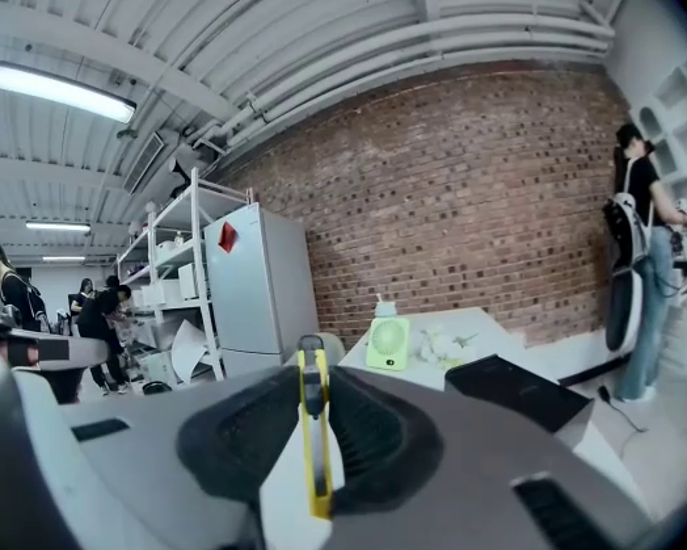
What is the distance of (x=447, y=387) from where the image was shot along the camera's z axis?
1.194 feet

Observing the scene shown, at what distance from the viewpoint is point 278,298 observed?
1.067 meters

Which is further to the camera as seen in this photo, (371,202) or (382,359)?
(371,202)

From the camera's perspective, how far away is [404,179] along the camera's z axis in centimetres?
130.8

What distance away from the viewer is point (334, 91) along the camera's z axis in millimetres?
1221

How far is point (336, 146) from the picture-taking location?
1.452m

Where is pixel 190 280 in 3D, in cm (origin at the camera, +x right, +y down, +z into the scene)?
(-112.7, 4.8, 121.7)

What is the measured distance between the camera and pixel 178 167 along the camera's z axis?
1.423 m

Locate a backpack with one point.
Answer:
(636, 269)

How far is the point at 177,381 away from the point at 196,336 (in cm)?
73.8

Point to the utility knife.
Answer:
(315, 454)

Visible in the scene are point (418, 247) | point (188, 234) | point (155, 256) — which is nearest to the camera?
point (418, 247)

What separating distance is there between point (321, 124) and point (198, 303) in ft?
5.828

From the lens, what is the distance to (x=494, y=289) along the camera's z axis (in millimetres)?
1165

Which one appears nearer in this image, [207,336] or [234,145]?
[207,336]

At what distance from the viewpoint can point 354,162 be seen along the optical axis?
1.415m

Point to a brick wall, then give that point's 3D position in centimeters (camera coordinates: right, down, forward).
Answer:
(458, 217), at (76.7, -37.2, 121.7)

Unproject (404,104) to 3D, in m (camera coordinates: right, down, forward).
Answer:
(0.517, -1.315, 1.243)

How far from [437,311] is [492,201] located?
812mm

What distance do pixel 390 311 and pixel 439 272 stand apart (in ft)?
2.005
